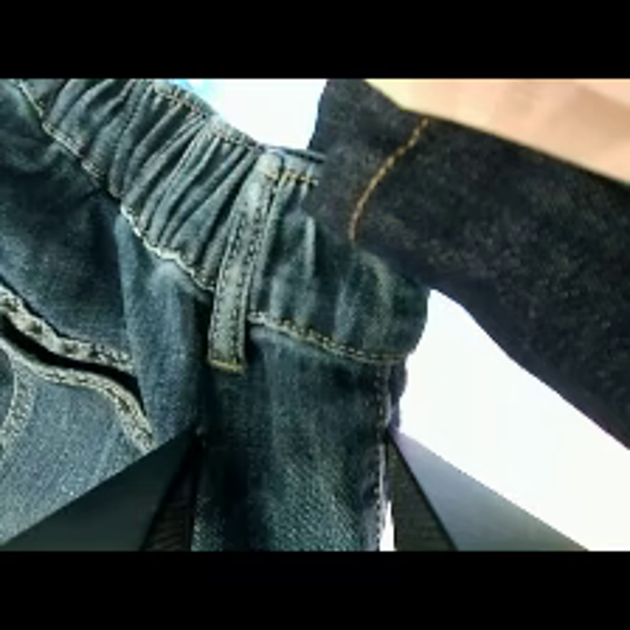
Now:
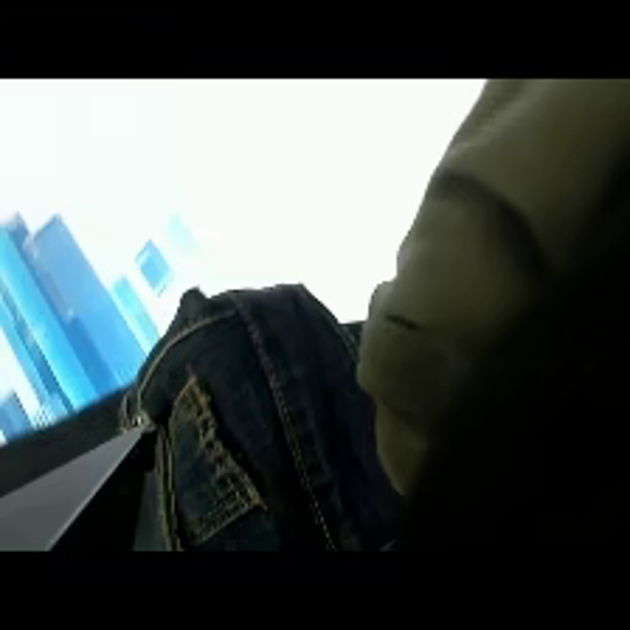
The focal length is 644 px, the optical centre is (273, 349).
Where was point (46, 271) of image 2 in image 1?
out of view
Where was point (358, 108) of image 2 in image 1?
out of view
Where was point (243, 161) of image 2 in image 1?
out of view
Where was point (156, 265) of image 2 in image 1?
out of view
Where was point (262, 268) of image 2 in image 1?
out of view
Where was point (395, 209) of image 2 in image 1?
out of view
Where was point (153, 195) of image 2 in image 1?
out of view
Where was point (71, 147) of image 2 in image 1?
out of view
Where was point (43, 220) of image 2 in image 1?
out of view
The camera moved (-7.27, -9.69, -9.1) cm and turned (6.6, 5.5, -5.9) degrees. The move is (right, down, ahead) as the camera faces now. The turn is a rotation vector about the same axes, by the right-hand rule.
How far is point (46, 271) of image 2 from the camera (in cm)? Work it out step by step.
Same point in image 1: out of view, so can't triangulate
Estimated depth ≈ 44.6 cm
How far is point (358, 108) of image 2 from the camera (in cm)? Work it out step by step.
Same point in image 1: out of view, so can't triangulate
Estimated depth ≈ 35.6 cm
